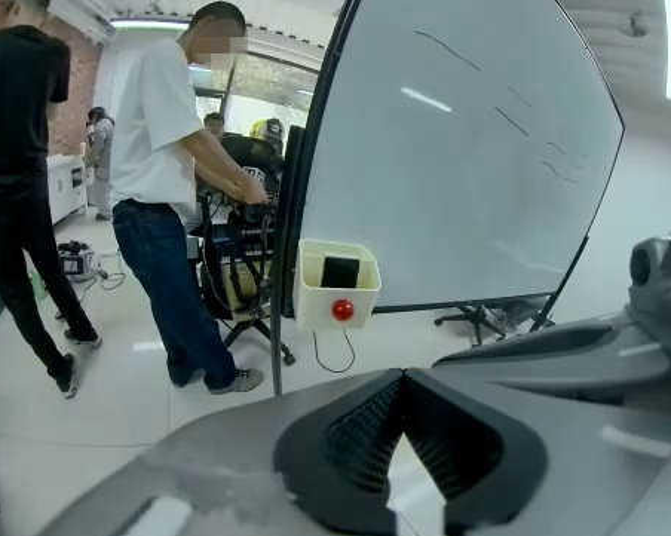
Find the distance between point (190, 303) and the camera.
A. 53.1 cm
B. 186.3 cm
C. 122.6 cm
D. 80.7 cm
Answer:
D
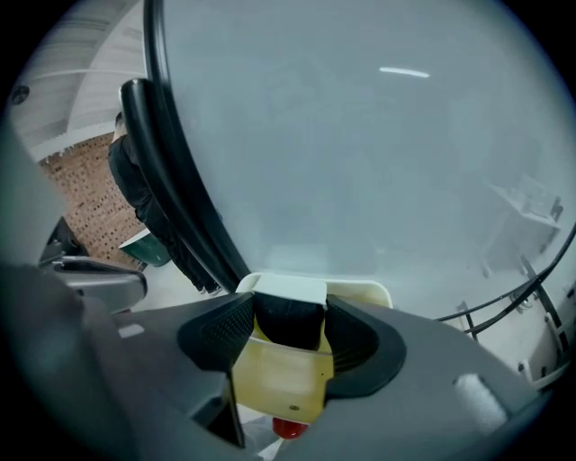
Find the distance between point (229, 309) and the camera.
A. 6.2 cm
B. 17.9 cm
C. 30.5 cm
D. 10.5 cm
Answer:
A
